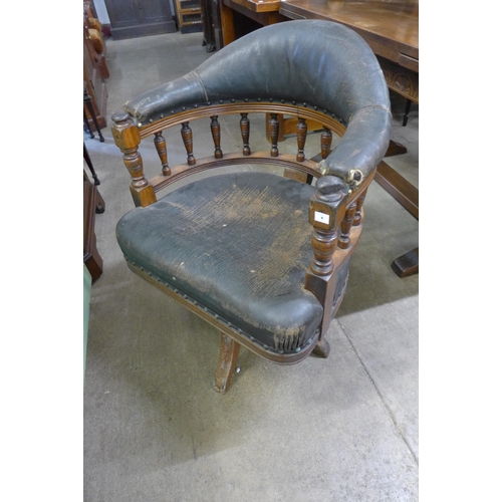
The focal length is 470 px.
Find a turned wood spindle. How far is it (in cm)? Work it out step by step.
Location: (325, 223)
Edges: (320, 276), (330, 176)
Apparent size = √((330 − 320)² + (276 − 176)²) = 100 px
Physical size ≈ 17.0 cm
Depth = focal length × physical size / apparent size = 470 × 17.0 / 100 = 79.9 cm
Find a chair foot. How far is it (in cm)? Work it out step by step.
Location: (226, 362)
Edges: (221, 393), (230, 337)
Apparent size = √((230 − 221)² + (393 − 337)²) = 57 px
Physical size ≈ 15.3 cm
Depth = focal length × physical size / apparent size = 470 × 15.3 / 57 = 126.2 cm
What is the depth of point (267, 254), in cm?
103.4
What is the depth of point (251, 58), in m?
1.16
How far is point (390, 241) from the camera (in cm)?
176.2
